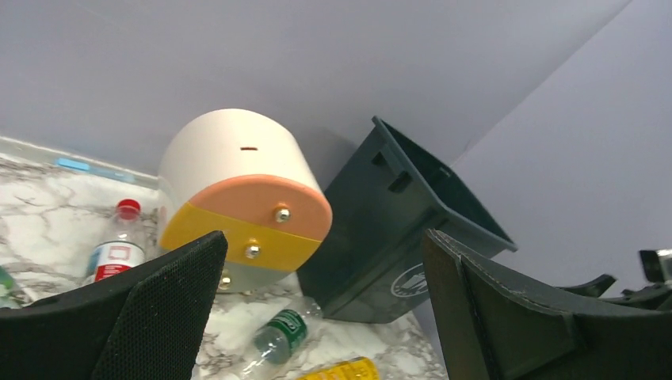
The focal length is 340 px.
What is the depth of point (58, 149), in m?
0.549
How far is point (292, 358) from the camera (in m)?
0.570
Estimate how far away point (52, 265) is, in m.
0.425
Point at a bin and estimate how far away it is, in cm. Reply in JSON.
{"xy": [395, 194], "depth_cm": 57.4}
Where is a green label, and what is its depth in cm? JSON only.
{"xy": [288, 322], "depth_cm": 53.5}
